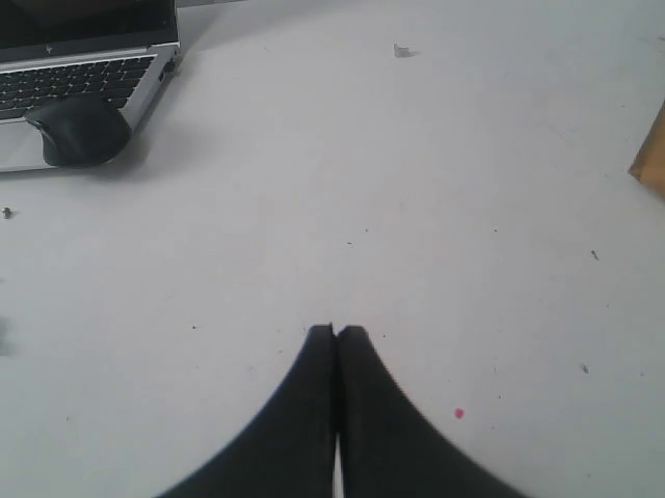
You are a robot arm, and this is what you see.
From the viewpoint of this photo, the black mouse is 15.0 inches away.
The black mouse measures 2.4 inches across.
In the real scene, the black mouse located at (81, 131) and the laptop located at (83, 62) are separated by 7.6 inches, point to point.
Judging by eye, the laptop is 21.0 inches from the camera.
